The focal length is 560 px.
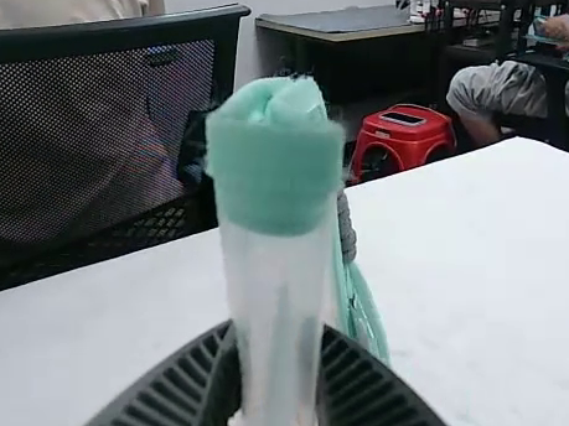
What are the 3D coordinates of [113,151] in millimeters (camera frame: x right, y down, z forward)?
(-230, -83, 759)

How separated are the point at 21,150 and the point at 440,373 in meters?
0.560

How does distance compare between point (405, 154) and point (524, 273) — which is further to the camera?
point (405, 154)

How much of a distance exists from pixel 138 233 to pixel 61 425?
0.503 meters

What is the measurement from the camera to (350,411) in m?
0.105

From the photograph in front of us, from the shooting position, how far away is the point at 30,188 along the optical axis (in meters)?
0.721

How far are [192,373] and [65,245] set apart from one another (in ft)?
2.414

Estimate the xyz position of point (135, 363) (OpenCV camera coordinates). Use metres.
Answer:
(-0.111, 0.112, 0.419)

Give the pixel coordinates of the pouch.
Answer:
(273, 280)

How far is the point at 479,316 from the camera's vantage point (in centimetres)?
44.3

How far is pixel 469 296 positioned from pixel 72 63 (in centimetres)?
50.9

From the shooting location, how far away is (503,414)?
0.344 meters

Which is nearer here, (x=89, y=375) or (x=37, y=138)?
(x=89, y=375)

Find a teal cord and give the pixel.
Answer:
[361, 306]

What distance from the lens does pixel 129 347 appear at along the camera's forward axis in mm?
439

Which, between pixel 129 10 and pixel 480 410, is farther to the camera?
pixel 129 10

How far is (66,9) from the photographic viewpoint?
72.5 cm

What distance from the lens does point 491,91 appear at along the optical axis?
1912 mm

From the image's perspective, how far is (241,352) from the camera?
11.9 cm
